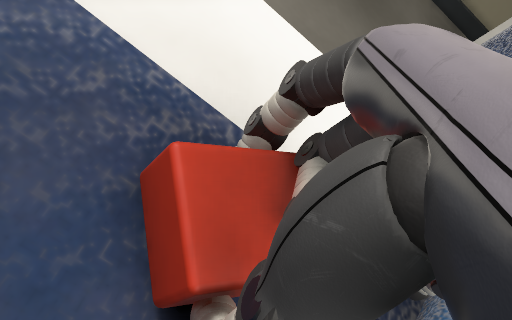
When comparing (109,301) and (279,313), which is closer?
(279,313)

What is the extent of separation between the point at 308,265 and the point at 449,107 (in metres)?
0.038

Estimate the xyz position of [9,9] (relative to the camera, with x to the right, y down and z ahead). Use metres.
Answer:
(-0.090, -0.055, 0.160)

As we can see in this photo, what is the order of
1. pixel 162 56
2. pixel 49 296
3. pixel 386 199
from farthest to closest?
pixel 162 56 > pixel 49 296 > pixel 386 199

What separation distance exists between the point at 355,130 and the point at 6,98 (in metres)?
0.117

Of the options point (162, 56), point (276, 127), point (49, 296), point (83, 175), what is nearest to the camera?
point (49, 296)

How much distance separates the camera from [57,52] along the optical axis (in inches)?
6.48

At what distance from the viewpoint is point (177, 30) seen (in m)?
0.212

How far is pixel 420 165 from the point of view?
0.242 ft

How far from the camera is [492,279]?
0.178 feet

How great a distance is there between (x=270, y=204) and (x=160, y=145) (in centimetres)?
5.2

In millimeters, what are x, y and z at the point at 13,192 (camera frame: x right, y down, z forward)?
(-75, 10, 136)

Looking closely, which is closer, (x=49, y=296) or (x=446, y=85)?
(x=446, y=85)

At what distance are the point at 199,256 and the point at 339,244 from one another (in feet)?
0.204

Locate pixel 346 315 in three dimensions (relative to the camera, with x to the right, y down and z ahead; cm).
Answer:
(1.8, 3.0, 8.6)

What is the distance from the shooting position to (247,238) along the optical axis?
0.471 feet

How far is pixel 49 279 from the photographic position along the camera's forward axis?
13.2 centimetres

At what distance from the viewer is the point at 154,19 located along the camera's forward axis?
0.675ft

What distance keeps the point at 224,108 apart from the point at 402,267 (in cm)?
14.5

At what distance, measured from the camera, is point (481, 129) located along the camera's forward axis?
6.4 centimetres

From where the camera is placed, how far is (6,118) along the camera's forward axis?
0.144m
